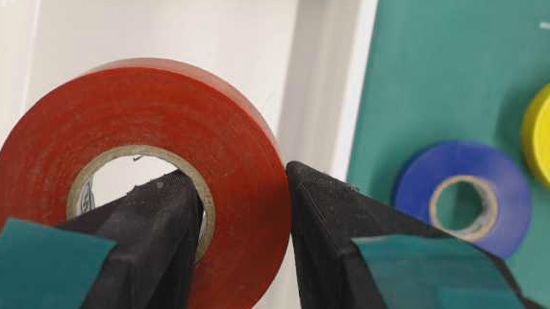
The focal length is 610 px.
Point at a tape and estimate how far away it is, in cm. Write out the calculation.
Location: (450, 162)
Opposite edges: (410, 162), (530, 218)
Size in the image = √((530 − 410)² + (218 − 162)²) = 132 px
True size ≈ 7.5 cm
Depth = focal length × true size / size in the image = 610 × 7.5 / 132 = 34.7 cm
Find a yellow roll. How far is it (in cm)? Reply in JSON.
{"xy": [536, 124], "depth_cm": 34.2}
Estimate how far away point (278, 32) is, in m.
0.368
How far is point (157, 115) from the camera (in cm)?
13.9
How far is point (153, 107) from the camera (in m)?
0.138
